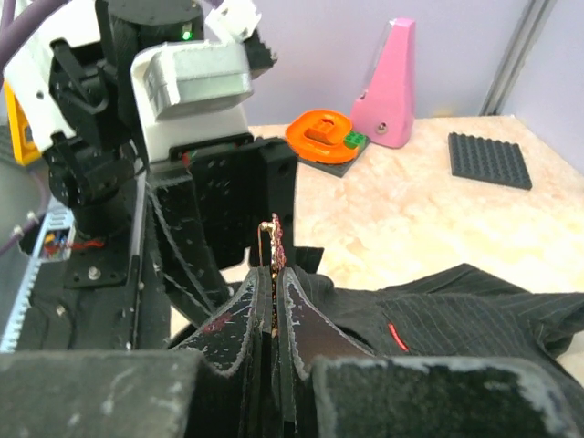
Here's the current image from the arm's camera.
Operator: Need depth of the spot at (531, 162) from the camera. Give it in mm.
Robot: roughly 717 millimetres
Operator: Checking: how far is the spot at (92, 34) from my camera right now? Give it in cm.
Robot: roughly 30.1 centimetres
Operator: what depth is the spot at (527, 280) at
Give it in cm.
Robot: roughly 51.4 centimetres
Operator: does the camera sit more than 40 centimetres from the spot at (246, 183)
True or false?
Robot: false
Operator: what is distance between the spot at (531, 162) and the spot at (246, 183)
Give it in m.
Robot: roughly 0.680 metres
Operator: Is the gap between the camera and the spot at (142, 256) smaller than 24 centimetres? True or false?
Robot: false
